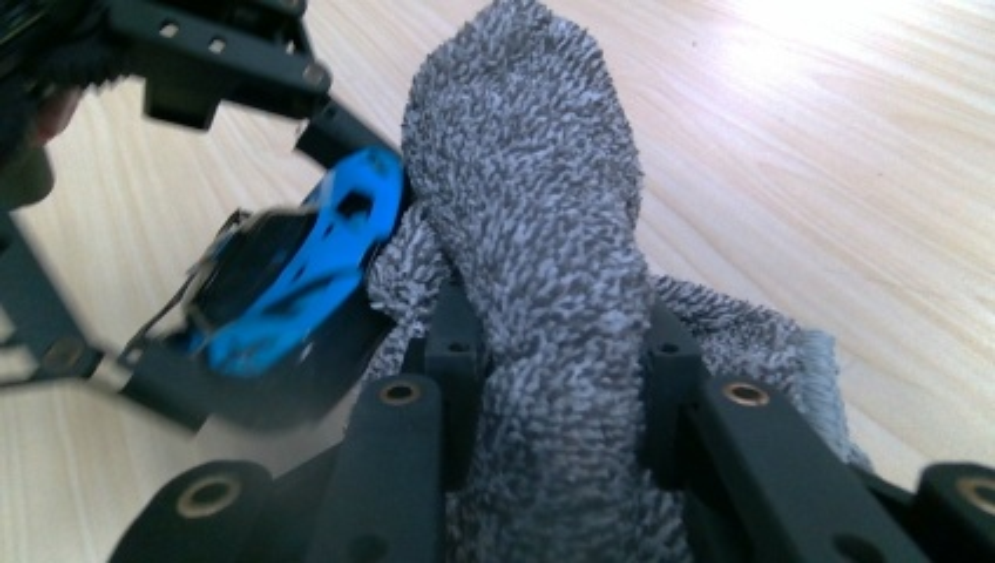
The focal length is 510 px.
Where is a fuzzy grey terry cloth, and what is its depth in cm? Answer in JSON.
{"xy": [533, 235], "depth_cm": 8.0}
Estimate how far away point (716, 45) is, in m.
0.292
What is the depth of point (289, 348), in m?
0.102
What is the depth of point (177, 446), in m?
0.221
